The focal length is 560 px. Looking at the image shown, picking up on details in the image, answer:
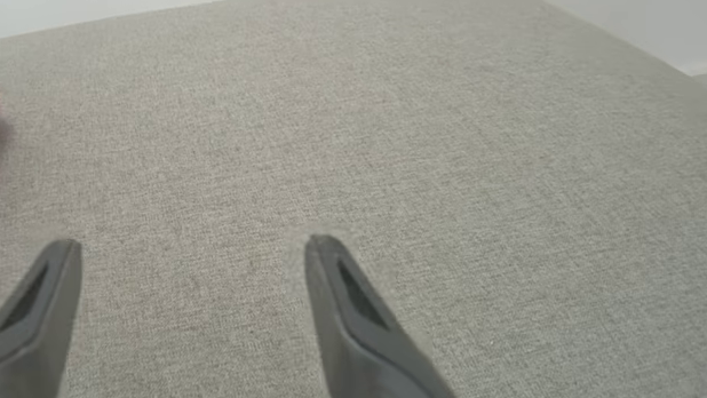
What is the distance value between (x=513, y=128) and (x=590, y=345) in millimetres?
126

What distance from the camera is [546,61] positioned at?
0.38m

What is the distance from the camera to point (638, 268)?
24.2 centimetres

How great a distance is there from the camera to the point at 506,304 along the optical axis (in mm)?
222

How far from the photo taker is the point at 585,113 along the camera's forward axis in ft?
1.07

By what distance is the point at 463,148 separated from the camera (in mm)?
290

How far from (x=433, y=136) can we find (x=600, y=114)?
3.55 inches

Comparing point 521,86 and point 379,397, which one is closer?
point 379,397

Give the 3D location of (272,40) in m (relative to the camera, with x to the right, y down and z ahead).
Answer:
(-0.054, -0.107, 0.384)

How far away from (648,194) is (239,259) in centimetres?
17.8

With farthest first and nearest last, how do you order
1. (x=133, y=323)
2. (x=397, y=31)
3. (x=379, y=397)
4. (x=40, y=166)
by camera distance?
(x=397, y=31)
(x=40, y=166)
(x=133, y=323)
(x=379, y=397)

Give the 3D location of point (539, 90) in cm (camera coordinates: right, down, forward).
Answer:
(9.7, -5.8, 34.1)

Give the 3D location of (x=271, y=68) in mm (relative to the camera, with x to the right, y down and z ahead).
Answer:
(-50, -80, 345)

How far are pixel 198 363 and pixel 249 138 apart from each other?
5.08 inches

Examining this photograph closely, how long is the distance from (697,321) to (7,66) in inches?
15.63

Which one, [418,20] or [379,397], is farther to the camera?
[418,20]

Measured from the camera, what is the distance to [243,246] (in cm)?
22.8

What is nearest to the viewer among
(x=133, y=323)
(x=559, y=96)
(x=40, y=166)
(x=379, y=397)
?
(x=379, y=397)

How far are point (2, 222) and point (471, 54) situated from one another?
0.940 feet

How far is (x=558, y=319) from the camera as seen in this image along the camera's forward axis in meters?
0.22

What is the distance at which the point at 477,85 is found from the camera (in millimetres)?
341

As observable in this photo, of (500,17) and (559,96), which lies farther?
(500,17)

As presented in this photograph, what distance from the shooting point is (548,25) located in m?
0.43
